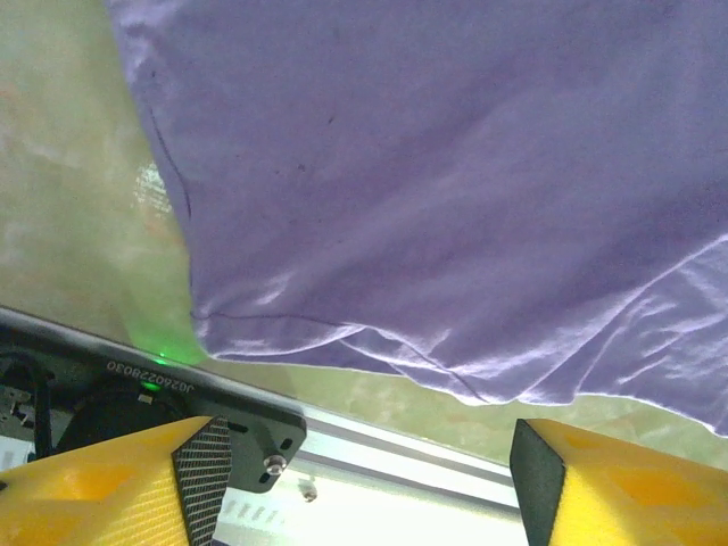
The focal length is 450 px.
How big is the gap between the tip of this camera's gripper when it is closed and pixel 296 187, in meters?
0.137

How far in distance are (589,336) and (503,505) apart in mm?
198

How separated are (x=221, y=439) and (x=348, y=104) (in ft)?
0.505

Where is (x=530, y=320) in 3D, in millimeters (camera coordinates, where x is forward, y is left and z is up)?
(238, -89, -25)

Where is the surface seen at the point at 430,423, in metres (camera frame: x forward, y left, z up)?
(0.307, -0.046, -0.104)

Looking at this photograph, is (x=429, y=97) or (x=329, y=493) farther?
(x=329, y=493)

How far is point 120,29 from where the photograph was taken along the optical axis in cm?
17.3

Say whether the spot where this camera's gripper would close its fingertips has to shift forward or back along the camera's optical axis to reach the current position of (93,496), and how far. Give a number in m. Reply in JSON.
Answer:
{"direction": "back", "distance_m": 0.023}

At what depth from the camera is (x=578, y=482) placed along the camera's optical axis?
0.227 feet

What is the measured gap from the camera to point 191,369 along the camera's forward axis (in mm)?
261

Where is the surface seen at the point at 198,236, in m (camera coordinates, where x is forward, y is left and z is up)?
(0.208, 0.077, 0.017)

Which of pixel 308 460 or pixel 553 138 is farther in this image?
pixel 308 460

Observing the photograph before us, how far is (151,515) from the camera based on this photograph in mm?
67

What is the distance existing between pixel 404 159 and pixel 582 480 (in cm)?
17.0

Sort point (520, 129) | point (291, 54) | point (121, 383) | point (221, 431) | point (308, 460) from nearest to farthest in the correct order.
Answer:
point (221, 431)
point (291, 54)
point (520, 129)
point (121, 383)
point (308, 460)

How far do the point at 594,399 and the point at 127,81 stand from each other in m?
0.337

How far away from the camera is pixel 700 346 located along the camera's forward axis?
0.302m

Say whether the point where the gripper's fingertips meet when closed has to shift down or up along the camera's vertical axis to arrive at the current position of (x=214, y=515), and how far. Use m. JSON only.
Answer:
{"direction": "down", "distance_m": 0.020}

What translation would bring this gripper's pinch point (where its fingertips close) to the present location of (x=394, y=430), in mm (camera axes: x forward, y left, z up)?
(211, -20, -78)

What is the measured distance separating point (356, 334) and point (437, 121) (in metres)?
0.113

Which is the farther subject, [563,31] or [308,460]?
[308,460]

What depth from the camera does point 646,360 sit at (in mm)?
301

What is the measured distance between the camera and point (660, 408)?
0.329 m

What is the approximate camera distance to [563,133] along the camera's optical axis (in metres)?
0.218

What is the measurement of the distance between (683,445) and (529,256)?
253 millimetres

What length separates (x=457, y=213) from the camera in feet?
0.749

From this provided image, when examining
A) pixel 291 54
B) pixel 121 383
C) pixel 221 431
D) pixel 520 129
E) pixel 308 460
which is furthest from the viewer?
pixel 308 460
